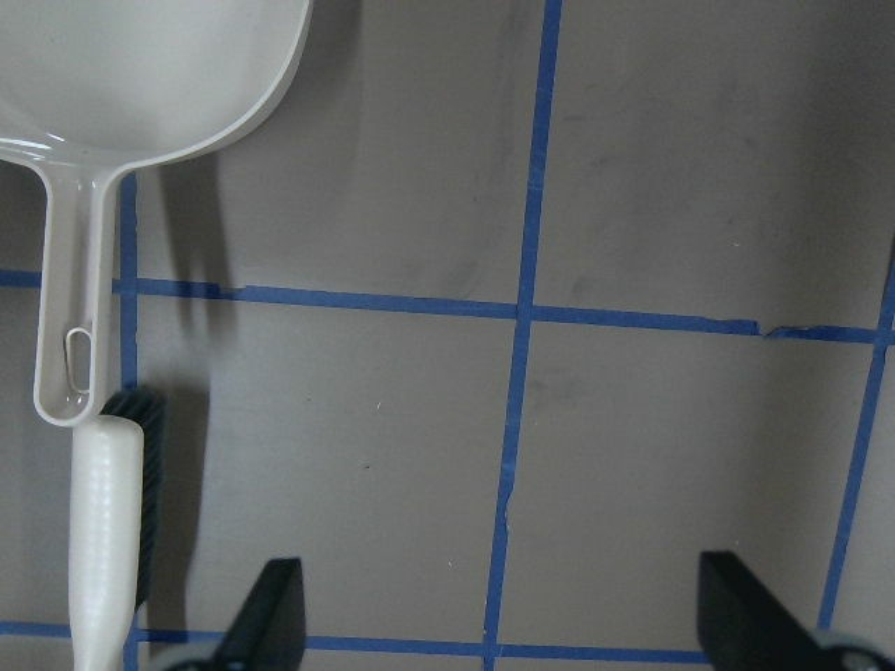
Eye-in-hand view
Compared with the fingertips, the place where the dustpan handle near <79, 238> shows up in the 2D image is higher.
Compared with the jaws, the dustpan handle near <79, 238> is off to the left.
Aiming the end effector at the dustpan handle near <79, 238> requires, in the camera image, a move up.
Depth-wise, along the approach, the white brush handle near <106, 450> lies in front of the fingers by 7.1 inches.
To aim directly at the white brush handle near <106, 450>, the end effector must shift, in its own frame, down.
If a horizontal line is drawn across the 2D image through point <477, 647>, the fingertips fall above it.
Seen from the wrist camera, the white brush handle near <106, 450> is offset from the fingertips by 7.7 inches to the left.
